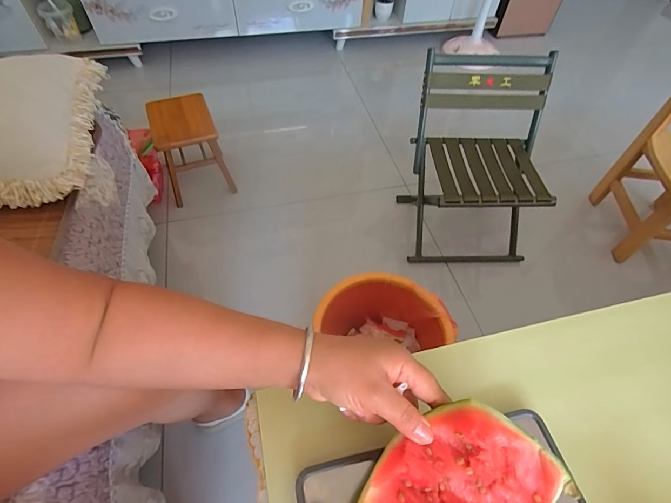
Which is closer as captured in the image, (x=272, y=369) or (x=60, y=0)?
(x=272, y=369)

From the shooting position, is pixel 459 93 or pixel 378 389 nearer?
pixel 378 389

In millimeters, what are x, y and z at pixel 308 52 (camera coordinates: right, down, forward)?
(-136, -1010, 1838)

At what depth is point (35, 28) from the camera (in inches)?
55.27

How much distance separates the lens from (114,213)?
0.699 meters

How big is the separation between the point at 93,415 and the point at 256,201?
0.900 meters

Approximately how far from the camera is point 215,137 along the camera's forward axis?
3.427 feet

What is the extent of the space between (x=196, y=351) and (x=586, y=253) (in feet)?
4.853

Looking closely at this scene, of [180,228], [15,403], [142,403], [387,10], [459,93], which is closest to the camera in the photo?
[15,403]

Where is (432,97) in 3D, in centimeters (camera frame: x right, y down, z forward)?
(25.8, -41.0, 96.2)

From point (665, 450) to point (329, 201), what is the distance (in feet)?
3.377

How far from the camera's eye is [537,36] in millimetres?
2101

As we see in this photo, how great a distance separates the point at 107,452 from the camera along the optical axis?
0.501 metres

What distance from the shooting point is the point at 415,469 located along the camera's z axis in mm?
275

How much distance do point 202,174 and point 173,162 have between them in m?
0.095

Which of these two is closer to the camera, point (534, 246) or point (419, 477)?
point (419, 477)

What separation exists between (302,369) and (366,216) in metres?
1.015

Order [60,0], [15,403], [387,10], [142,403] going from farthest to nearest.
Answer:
[387,10] → [60,0] → [142,403] → [15,403]

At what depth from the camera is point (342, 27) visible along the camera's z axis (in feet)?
5.967

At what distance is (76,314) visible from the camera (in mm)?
284

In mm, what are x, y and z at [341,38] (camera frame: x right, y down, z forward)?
(32, -1099, 1866)

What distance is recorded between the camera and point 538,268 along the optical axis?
4.770ft

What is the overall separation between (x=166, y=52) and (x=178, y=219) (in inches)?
37.90
